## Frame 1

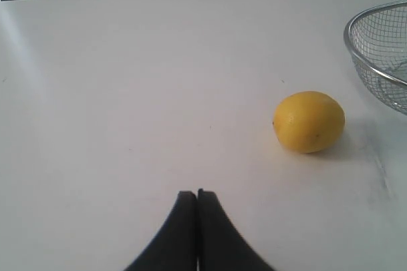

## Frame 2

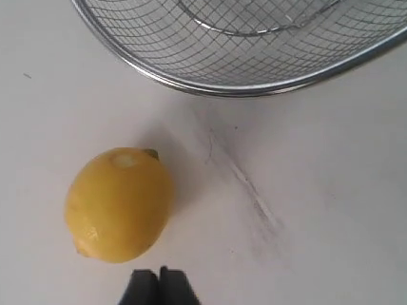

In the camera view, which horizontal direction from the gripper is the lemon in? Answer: left
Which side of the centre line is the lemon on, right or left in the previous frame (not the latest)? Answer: right
